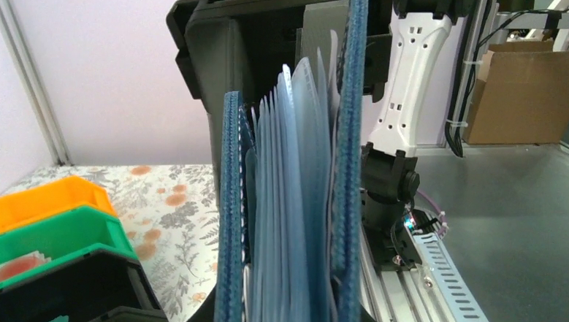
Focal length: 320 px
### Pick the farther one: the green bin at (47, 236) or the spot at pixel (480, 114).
The spot at pixel (480, 114) is the farther one.

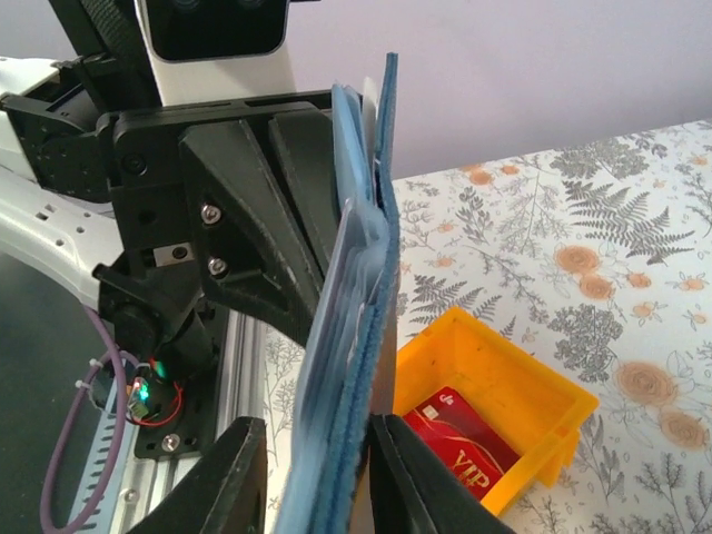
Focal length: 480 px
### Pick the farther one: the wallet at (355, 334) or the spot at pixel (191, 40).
The spot at pixel (191, 40) is the farther one.

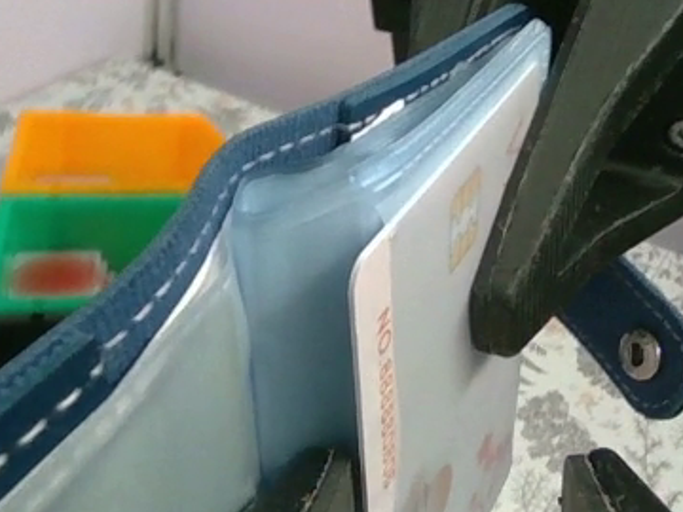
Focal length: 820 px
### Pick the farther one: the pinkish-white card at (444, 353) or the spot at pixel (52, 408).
The pinkish-white card at (444, 353) is the farther one.

